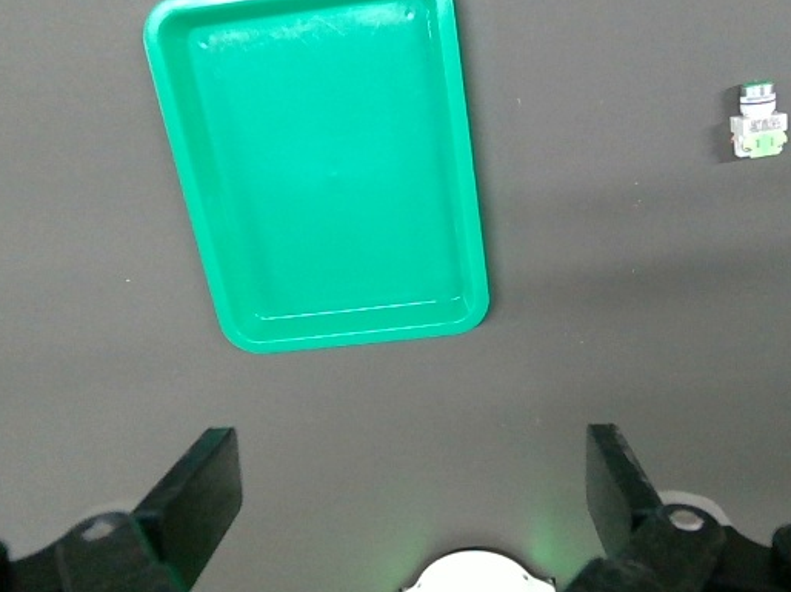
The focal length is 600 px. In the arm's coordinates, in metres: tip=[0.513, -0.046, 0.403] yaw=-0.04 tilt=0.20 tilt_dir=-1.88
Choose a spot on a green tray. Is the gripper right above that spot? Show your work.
Green tray: at (317, 157)
Where the gripper would land: (462, 191)
Gap right in the picture ≈ -0.134 m
Gap up in the picture ≈ 0.030 m
Picture right, in the arm's axes = (cos(yaw), sin(yaw)) = (cos(-0.04), sin(-0.04)) = (0.999, -0.040)
Picture up, in the arm's axes = (-sin(yaw), cos(yaw)) = (0.040, 0.999)
Move = gap right × picture right + gap up × picture up = -0.134 × (0.999, -0.040) + 0.030 × (0.040, 0.999) = (-0.133, 0.035) m
Target = tip + move = (0.513, -0.046) + (-0.133, 0.035) = (0.380, -0.011) m
Length of the move = √((-0.133)² + 0.035²) = 0.138 m
Lined up (within 0.02 m)? 0.138 ≥ 0.02, so no
